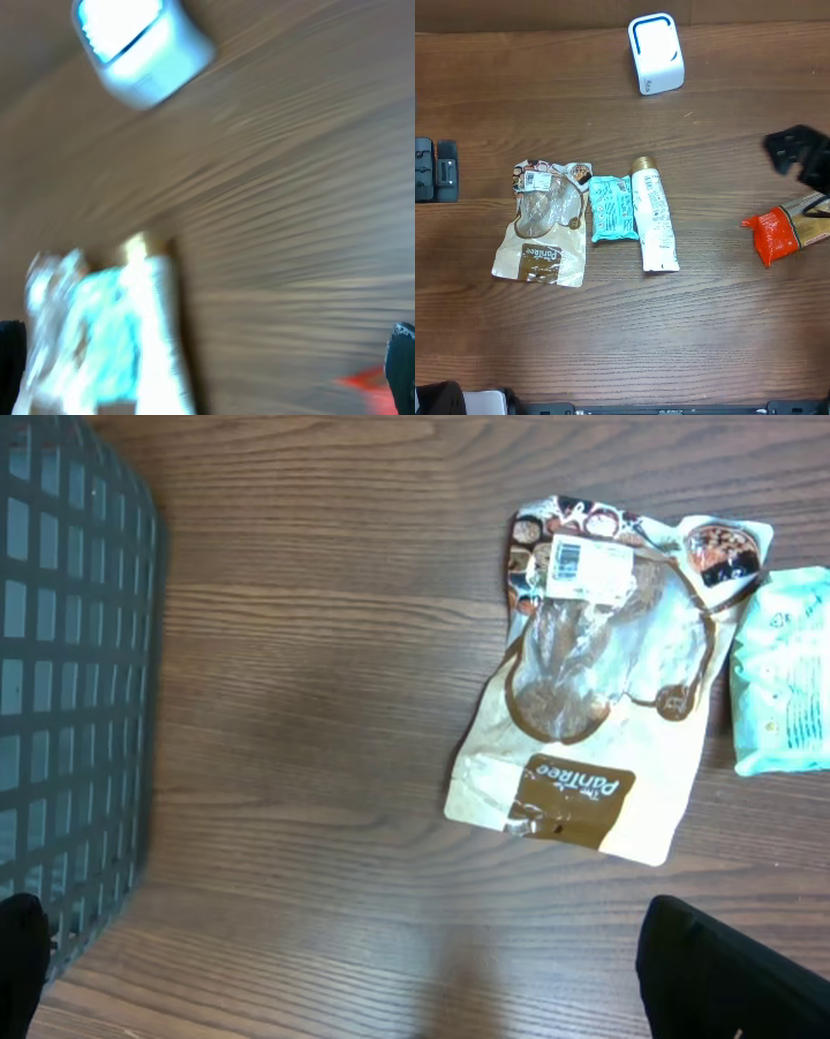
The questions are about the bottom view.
Q1. Is the brown pouch located at x=601, y=675 left or right of the gripper, and by how much, in centimeters? Positive means left.
A1. -17.3

Q2. Determine the left-right offset of the teal packet located at x=813, y=666 from the fingertips. [centimeters] Use signs: + is left.
A2. -28.9

Q3. What's the along-axis gap between the gripper tips and the brown pouch located at x=601, y=675, in centimeters?
A3. 27.2

Q4. How far forward until the jaws are level with the teal packet located at x=813, y=666, in centimeters?
A4. 24.8

